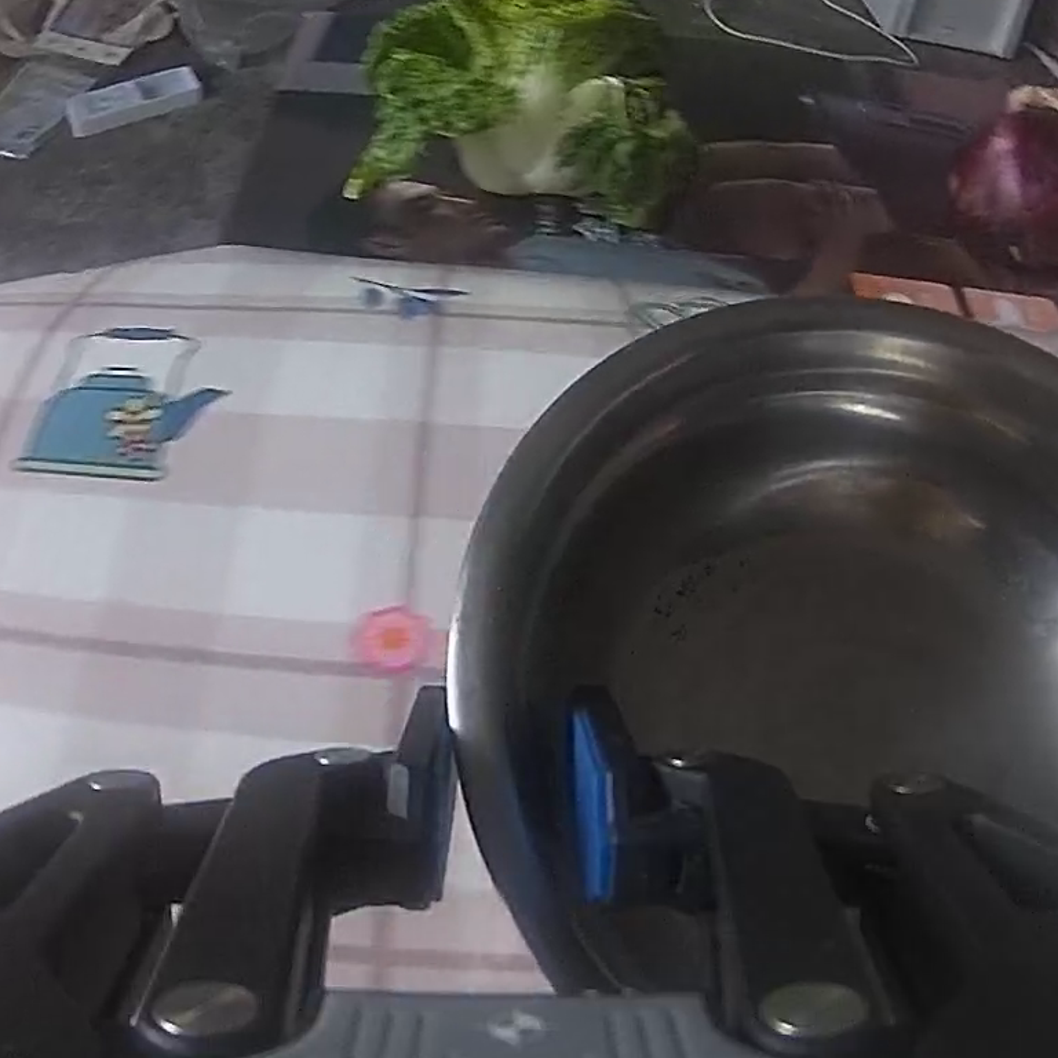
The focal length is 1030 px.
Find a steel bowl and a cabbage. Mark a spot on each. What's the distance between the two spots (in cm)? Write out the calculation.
Steel bowl: pixel (835, 540), depth ~ 19.0 cm
Cabbage: pixel (544, 86), depth ~ 44.7 cm
Gap across the image ~ 19.4 cm
Depth gap = 44.7 - 19.0 = 25.7 cm
Total distance = sqrt(gap across the image**2 + depth gap**2) = sqrt(19.4**2 + 25.7**2) = 32.2 cm
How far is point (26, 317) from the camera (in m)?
0.365
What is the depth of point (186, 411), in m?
0.334
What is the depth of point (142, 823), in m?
0.085
